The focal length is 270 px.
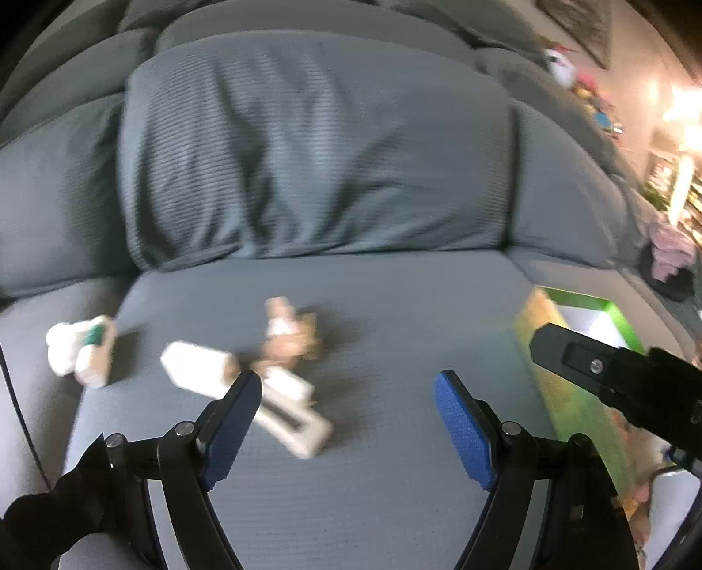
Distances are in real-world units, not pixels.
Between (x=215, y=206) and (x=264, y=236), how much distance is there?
0.079 meters

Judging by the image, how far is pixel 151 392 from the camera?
0.192m

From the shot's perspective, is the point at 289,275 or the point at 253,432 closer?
the point at 253,432

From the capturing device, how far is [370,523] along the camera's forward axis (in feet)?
0.448

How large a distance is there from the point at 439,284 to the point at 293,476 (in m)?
0.293

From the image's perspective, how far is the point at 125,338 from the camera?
0.761ft

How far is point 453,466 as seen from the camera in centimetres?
17.3

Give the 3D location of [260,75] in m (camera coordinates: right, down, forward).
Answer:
(-0.108, -0.256, 0.246)

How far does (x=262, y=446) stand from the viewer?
17.7 centimetres

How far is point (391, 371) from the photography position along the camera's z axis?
246mm

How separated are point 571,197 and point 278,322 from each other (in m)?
0.608

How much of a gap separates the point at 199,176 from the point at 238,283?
14.7cm

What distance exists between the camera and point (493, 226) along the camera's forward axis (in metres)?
0.426

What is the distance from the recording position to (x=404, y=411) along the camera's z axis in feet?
0.700

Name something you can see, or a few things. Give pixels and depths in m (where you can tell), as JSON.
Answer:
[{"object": "dark sleeve", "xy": [56, 511]}, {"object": "grey couch cushion", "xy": [374, 484], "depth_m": 0.162}]

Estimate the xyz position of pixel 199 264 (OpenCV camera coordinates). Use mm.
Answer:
(-216, -32, 348)

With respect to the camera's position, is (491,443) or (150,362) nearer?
(491,443)

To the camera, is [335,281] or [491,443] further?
[335,281]
